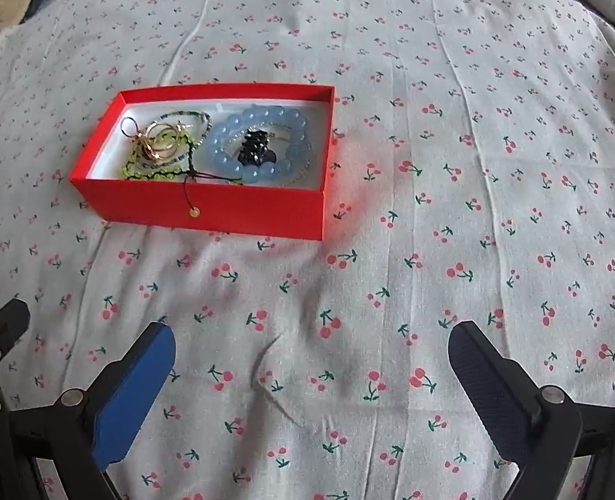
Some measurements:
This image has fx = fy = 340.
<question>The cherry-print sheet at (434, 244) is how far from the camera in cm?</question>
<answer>21.7</answer>
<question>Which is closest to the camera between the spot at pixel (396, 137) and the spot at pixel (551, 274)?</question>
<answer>spot at pixel (551, 274)</answer>
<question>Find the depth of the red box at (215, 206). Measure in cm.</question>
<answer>19.9</answer>
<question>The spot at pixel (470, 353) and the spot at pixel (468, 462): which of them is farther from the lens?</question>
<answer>spot at pixel (468, 462)</answer>
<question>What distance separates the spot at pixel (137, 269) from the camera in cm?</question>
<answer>22.3</answer>
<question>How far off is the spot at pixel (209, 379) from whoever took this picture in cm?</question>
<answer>18.7</answer>
